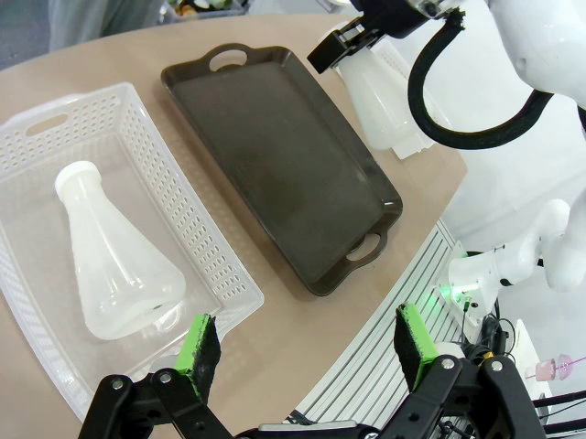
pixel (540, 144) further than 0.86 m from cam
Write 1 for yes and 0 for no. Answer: 1
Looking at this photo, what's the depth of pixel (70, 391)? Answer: The depth is 0.210 m.
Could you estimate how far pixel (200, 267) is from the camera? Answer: Approximately 0.367 m.
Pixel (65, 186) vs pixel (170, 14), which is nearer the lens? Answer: Pixel (65, 186) is in front.
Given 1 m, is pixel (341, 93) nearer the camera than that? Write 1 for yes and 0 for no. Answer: 1
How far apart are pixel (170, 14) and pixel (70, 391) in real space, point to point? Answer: The distance is about 1.850 m.
